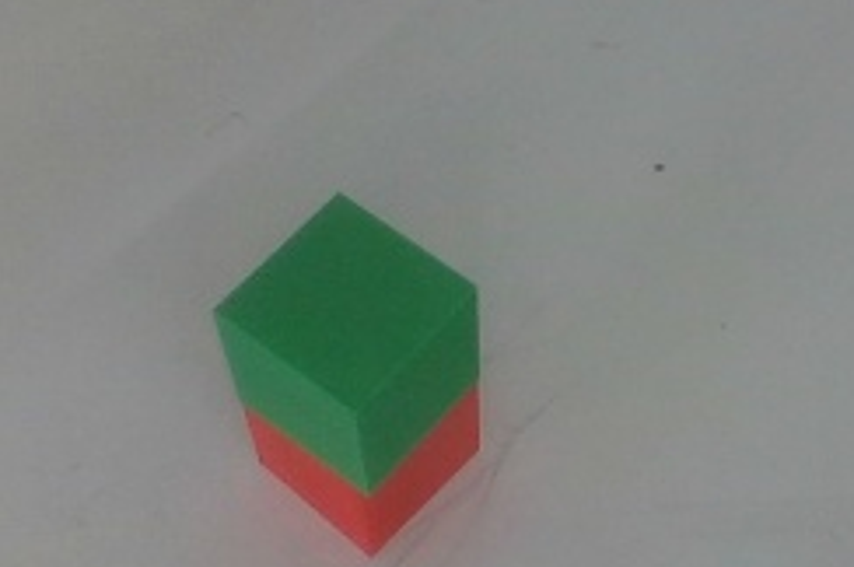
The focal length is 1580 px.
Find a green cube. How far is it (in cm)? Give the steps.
Pixel: (348, 320)
Edges: (267, 259), (438, 419)
Apparent size = √((438 − 267)² + (419 − 259)²) = 234 px
True size ≈ 6.8 cm
Depth = focal length × true size / apparent size = 1580 × 6.8 / 234 = 45.9 cm
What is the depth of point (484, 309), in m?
0.549
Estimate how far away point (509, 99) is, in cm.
59.9
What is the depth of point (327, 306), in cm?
42.0
